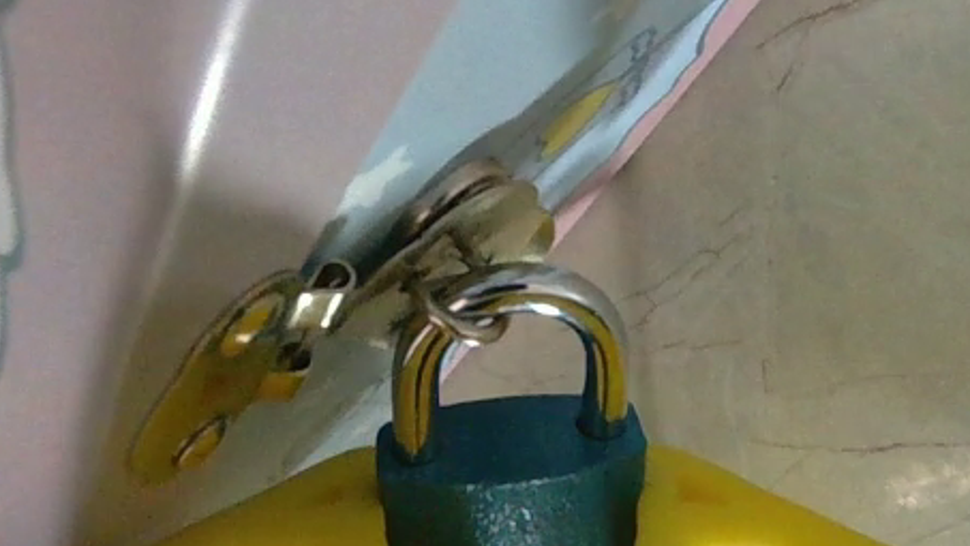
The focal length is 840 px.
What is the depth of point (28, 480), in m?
0.064
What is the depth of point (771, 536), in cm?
6.9
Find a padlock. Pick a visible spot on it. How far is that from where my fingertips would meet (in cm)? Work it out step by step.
Where the fingertips would meet: at (511, 500), depth ≈ 9.3 cm
Padlock: at (510, 495), depth ≈ 7.1 cm
Forward = object depth - fingertip depth = 7.1 - 9.3 = -2.2 cm
Right of the fingertips ≈ 0.0 cm
Down from the fingertips ≈ -0.9 cm
Total distance = sqrt(forward^2 + right^2 + down^2) = sqrt((-2.2)^2 + 0.0^2 + (-0.9)^2) = 2.4 cm
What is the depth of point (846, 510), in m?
0.106
